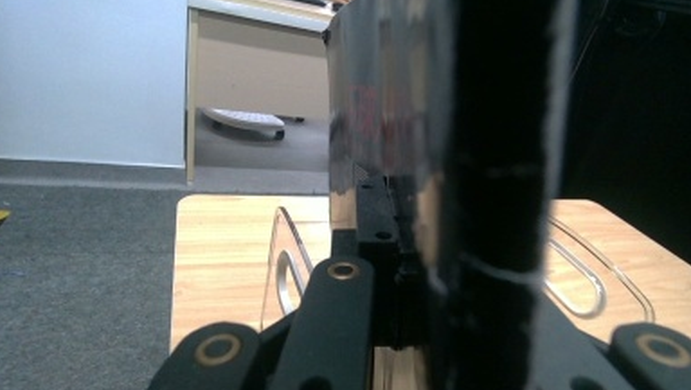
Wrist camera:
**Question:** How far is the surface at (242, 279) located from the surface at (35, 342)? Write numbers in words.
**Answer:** eighty-nine centimetres

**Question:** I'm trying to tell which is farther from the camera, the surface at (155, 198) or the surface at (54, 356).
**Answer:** the surface at (155, 198)

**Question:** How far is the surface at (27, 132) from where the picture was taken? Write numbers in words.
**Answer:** one hundred forty-one centimetres

